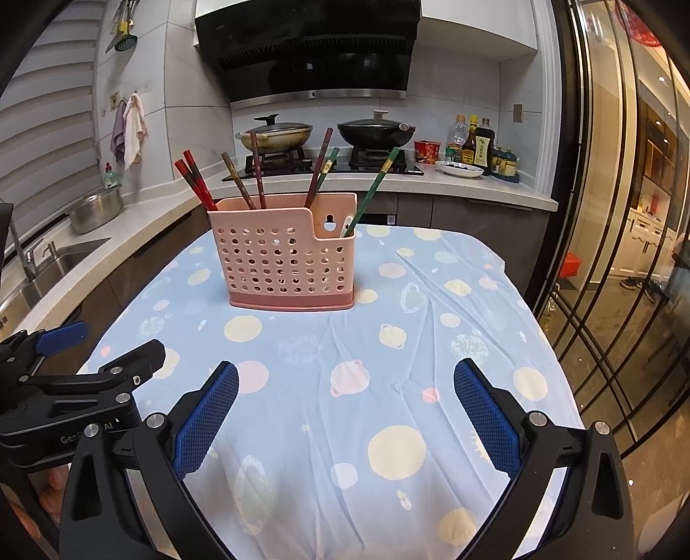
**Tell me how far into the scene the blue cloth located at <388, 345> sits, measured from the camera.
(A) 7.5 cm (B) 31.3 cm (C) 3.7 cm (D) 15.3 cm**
(B)

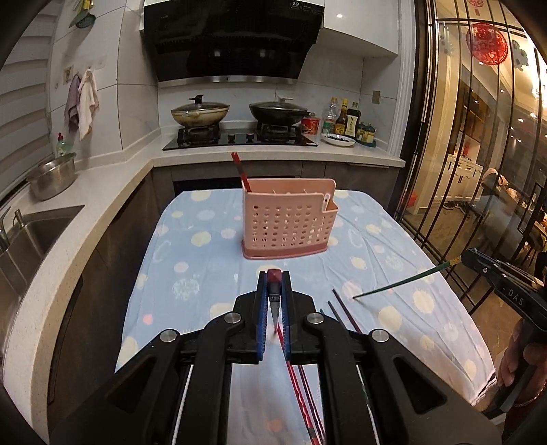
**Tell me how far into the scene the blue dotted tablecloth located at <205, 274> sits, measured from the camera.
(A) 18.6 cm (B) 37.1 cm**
(B)

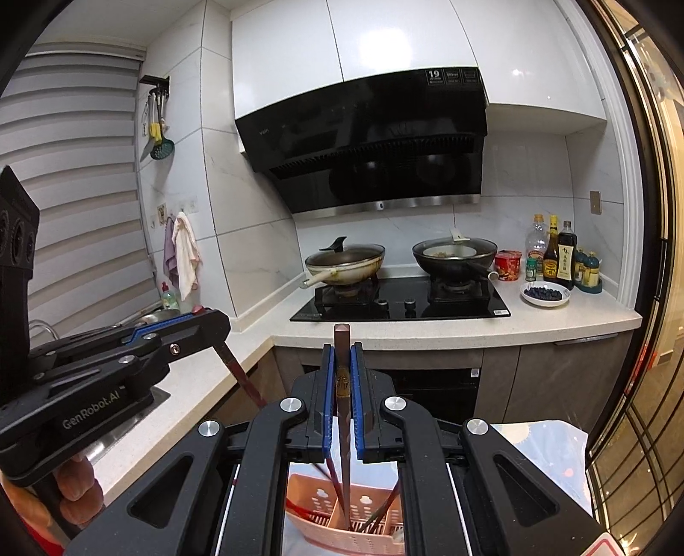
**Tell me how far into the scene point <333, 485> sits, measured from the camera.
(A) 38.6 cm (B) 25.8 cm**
(B)

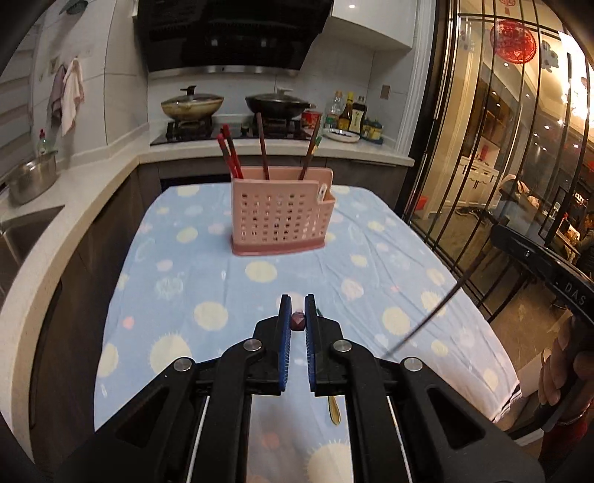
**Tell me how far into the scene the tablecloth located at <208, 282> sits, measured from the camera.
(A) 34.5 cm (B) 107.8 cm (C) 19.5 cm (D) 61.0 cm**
(A)

